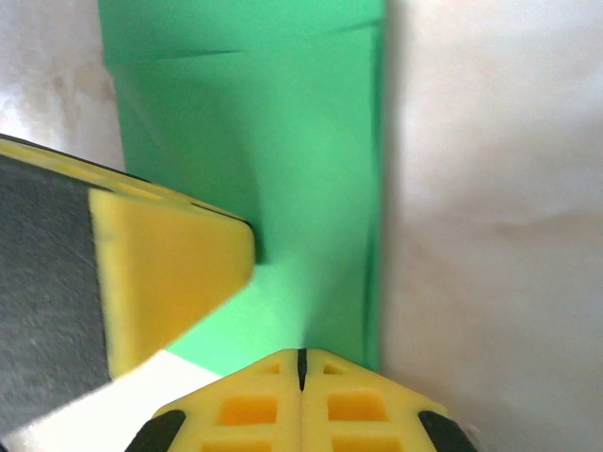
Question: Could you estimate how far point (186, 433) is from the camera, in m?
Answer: 0.059 m

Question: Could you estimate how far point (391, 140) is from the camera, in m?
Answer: 0.071 m

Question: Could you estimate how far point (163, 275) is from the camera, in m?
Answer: 0.071 m

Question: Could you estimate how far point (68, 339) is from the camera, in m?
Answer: 0.064 m

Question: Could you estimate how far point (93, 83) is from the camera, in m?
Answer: 0.125 m

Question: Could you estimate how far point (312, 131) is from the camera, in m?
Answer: 0.080 m

